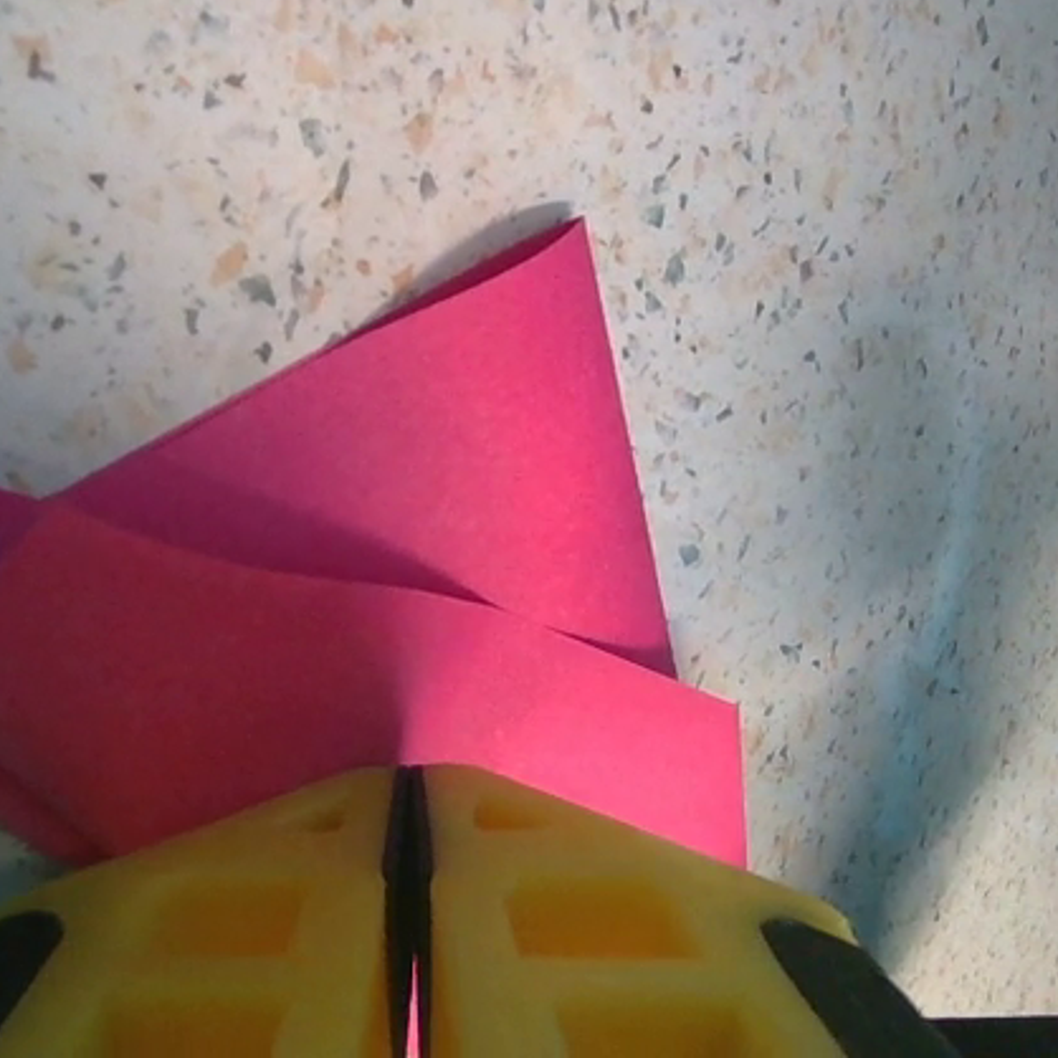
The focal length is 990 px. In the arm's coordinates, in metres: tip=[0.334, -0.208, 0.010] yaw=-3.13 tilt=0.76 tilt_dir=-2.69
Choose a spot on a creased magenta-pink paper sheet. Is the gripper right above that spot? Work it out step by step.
Creased magenta-pink paper sheet: pixel (378, 563)
Spot straight below the gripper: (389, 801)
Gap right in the image ≈ -0.004 m
Gap up in the image ≈ 0.025 m
Image right, in the arm's axes = (cos(yaw), sin(yaw)) = (cos(-3.13), sin(-3.13)) = (-1.000, -0.012)
Image up, in the arm's axes = (-sin(yaw), cos(yaw)) = (0.012, -1.000)
Move = gap right * image right + gap up * image up = -0.004 * (-1.000, -0.012) + 0.025 * (0.012, -1.000) = (0.004, -0.025) m
New position = tip + move = (0.334, -0.208) + (0.004, -0.025) = (0.338, -0.233) m
Length of the move = sqrt(0.004^2 + (-0.025)^2) = 0.025 m
Lined up (within 0.02 m)? 0.025 >= 0.02, so no
